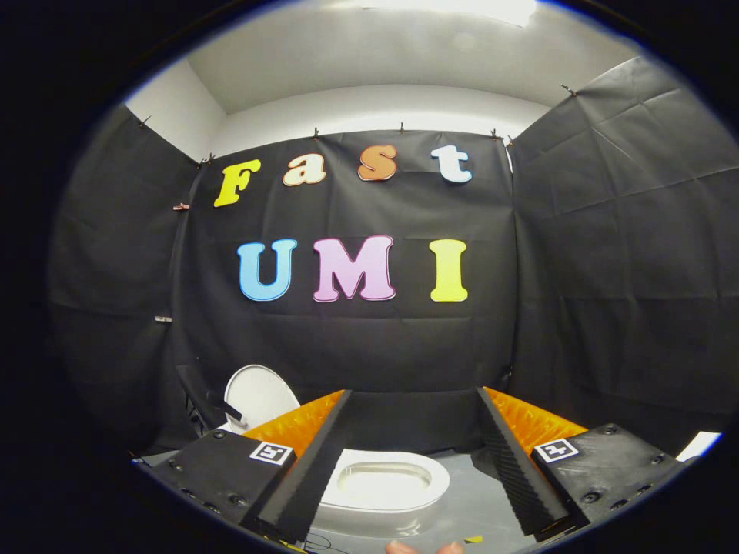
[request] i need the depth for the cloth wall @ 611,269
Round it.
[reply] 51cm.
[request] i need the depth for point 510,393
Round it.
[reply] 93cm.
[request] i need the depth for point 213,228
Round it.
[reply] 119cm.
